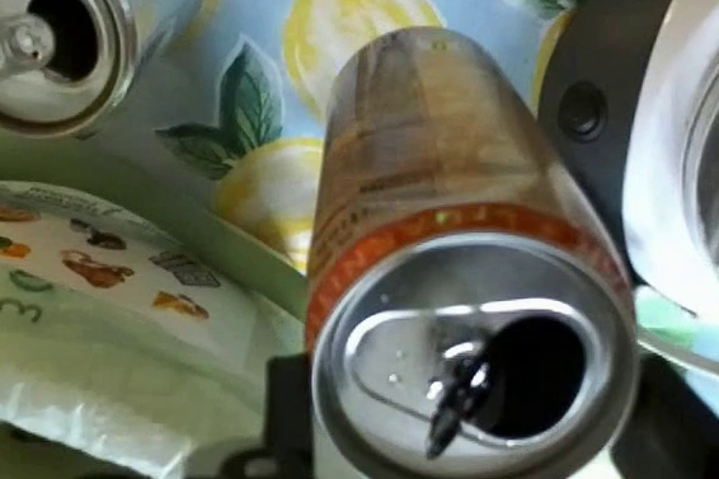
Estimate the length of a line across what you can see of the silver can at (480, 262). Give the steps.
Actual span ≈ 4.8 cm
Edges: (312, 281), (612, 248)
Span in the image = √((612 − 312)² + (281 − 248)²) = 302 px
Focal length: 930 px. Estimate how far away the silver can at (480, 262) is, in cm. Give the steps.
Depth = focal length × actual span ÷ span in the image = 930 × 4.8 ÷ 302 = 14.8 cm
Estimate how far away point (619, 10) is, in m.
0.36
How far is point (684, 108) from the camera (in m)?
0.35
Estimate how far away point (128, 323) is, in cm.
27.0
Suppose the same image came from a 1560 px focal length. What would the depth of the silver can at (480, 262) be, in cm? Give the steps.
Depth = focal length × actual span ÷ span in the image = 1560 × 4.8 ÷ 302 = 24.8 cm
